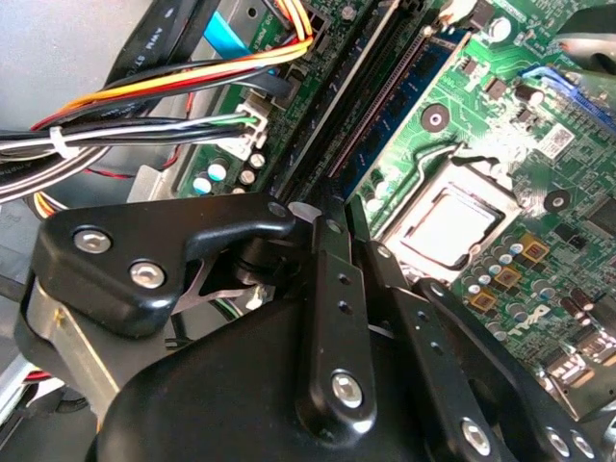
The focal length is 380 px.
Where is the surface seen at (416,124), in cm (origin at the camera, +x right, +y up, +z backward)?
(4.6, 4.4, -16.1)

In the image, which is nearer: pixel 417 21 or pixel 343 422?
pixel 343 422

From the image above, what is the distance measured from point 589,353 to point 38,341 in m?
0.267

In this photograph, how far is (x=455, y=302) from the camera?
118 millimetres

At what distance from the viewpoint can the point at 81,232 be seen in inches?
2.96

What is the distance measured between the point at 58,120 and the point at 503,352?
0.461 feet

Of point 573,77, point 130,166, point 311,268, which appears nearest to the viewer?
point 311,268

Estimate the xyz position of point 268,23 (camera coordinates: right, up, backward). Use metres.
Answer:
(-0.015, 0.078, -0.144)

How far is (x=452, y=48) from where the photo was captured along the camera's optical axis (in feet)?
0.419

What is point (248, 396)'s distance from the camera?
65mm

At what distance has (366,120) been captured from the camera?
0.153m

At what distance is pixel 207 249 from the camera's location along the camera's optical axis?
95 mm

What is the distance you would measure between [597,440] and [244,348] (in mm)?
193

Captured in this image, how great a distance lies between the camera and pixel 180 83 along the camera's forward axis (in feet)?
0.346

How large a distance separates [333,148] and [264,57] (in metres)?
0.055

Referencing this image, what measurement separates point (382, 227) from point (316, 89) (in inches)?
2.81

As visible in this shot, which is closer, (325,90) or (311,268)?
(311,268)

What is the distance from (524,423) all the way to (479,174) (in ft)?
0.369

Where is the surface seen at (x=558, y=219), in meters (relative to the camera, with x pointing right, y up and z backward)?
(0.122, 0.004, -0.183)

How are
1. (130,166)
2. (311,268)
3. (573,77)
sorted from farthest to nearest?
(130,166) → (573,77) → (311,268)

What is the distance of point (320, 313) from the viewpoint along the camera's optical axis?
81 millimetres

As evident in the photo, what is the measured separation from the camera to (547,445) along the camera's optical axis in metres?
0.077

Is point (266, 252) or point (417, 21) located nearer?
point (266, 252)
